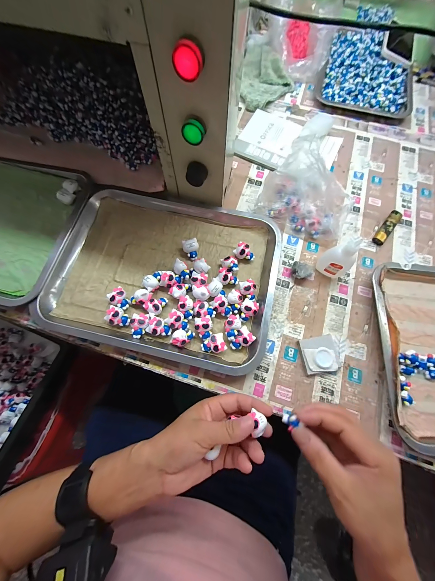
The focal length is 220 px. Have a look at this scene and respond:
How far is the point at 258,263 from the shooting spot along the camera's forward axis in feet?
1.209

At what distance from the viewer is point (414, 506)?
0.729 m

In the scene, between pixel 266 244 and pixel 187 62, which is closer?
pixel 187 62

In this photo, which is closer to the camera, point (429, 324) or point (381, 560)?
point (381, 560)

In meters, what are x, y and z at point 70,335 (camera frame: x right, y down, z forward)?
(-0.217, 0.066, 0.322)

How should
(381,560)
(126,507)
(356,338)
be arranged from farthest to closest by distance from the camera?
(356,338)
(126,507)
(381,560)

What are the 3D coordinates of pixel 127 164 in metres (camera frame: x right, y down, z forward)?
(-0.170, -0.238, 0.412)

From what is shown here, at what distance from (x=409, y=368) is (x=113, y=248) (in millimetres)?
487

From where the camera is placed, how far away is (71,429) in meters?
0.554

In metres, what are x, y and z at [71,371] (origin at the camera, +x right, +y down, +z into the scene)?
(-0.355, 0.196, 0.528)

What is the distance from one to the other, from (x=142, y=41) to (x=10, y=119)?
0.433 metres

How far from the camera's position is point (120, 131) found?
0.413 metres

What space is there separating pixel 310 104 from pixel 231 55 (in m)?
0.408

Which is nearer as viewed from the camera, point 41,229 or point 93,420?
point 41,229

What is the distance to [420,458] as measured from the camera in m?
0.286

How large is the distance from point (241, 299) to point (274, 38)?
628mm

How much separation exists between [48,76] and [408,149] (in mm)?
732

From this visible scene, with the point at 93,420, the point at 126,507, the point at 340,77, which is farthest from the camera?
the point at 340,77

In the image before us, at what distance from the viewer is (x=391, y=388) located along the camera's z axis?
0.980 feet

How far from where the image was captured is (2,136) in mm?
447

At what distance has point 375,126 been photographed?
18.82 inches

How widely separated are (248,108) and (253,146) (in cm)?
12.3

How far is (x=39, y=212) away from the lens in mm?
386
